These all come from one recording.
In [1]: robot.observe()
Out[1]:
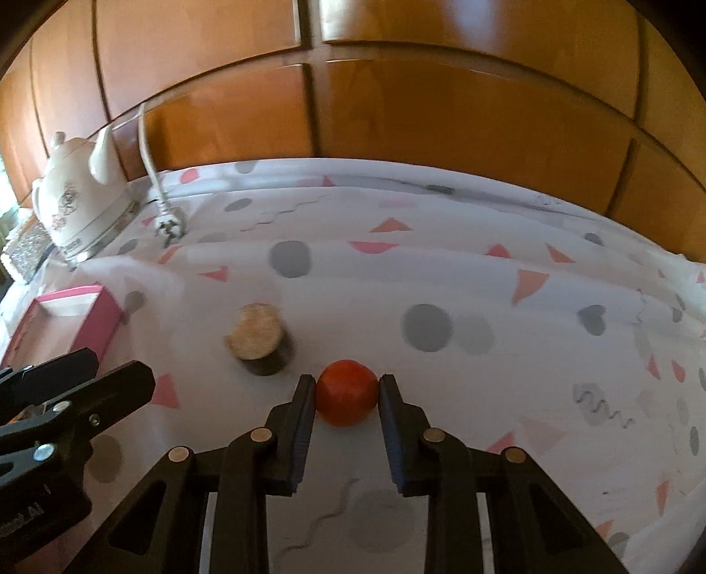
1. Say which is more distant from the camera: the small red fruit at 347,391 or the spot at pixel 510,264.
the spot at pixel 510,264
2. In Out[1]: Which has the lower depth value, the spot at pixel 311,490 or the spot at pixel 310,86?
the spot at pixel 311,490
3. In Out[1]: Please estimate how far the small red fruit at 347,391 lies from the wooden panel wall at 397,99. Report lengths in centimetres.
roughly 27.6 cm
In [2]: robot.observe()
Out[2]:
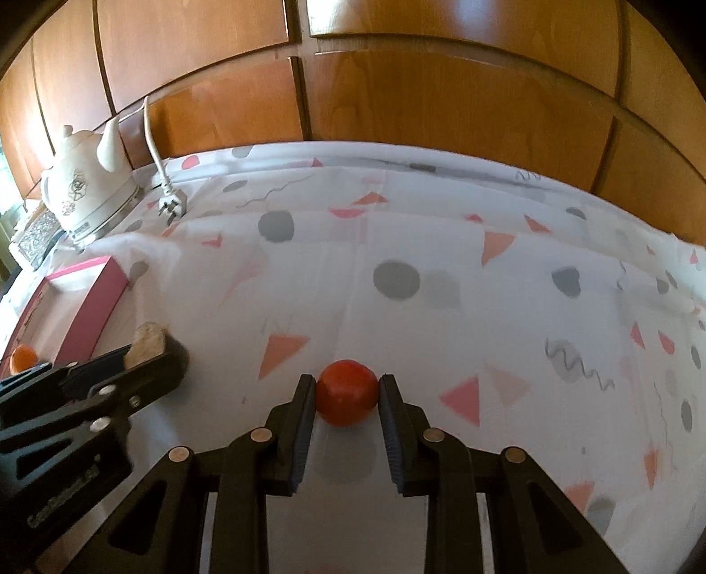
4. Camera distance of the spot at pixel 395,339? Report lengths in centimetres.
roughly 15.1 cm
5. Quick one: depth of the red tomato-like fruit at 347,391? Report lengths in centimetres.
roughly 10.7 cm
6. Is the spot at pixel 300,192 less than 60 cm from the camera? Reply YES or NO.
YES
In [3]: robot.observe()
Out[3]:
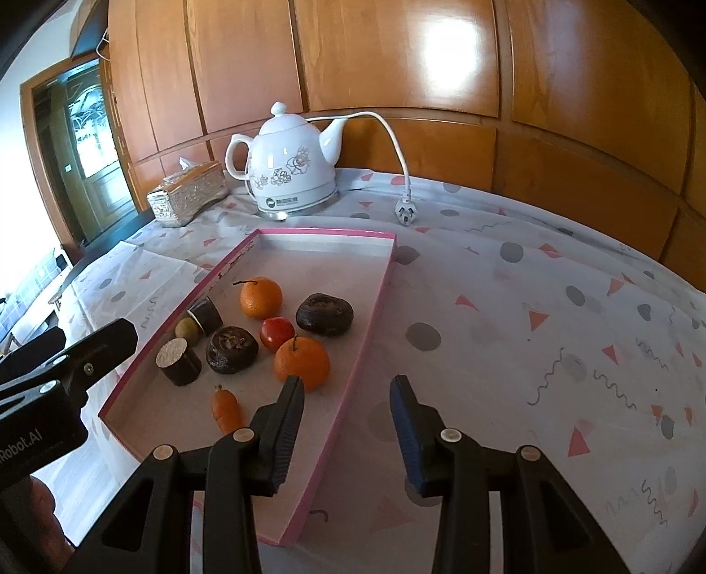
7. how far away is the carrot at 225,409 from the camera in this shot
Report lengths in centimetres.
roughly 16.2 cm
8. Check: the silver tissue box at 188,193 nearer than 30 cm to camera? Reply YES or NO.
NO
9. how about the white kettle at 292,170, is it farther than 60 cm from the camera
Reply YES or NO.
NO
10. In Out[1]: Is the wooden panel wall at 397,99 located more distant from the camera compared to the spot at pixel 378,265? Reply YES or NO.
YES
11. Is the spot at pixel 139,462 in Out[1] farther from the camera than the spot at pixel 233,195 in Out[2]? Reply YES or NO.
NO
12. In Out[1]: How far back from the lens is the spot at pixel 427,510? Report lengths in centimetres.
roughly 8.9 cm
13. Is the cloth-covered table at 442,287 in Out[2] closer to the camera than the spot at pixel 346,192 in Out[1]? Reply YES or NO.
YES
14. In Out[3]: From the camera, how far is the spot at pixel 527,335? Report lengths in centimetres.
roughly 22.0 cm
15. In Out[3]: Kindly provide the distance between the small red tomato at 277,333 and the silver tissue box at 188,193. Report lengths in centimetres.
roughly 48.8 cm
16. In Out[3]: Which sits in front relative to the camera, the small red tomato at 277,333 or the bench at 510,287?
the small red tomato
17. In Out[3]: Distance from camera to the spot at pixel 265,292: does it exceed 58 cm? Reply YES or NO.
NO
